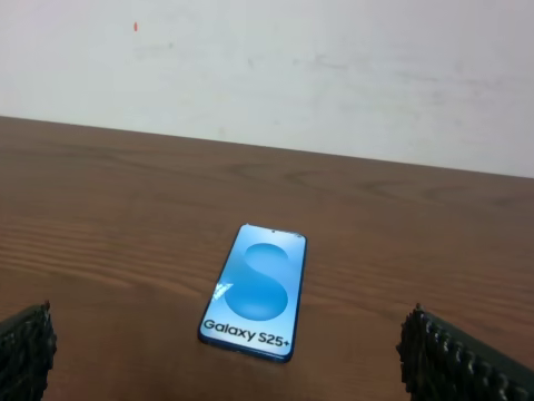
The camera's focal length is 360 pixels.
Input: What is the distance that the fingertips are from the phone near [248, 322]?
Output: 0.206 metres.
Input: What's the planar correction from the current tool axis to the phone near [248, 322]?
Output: 0.013 metres to the right; 0.144 metres down.
